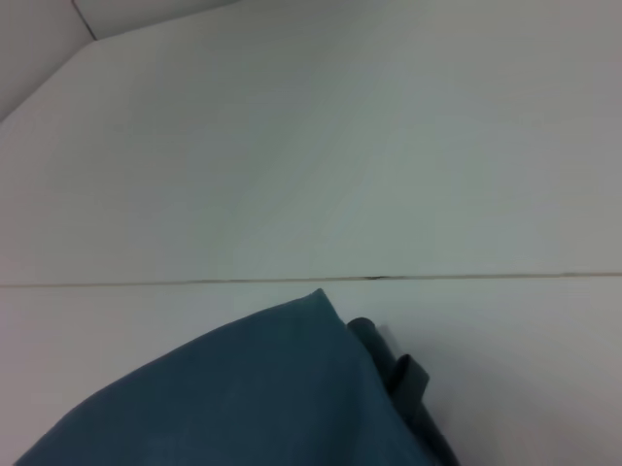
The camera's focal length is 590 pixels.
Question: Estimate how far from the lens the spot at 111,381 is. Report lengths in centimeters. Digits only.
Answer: 40.3

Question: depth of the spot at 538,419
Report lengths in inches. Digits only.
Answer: 11.1

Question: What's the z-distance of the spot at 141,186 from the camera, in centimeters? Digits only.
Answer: 60.4

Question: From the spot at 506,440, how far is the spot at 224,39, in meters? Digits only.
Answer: 0.722

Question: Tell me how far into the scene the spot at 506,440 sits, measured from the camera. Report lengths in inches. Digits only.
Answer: 11.0

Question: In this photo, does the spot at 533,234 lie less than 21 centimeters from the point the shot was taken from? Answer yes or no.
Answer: no

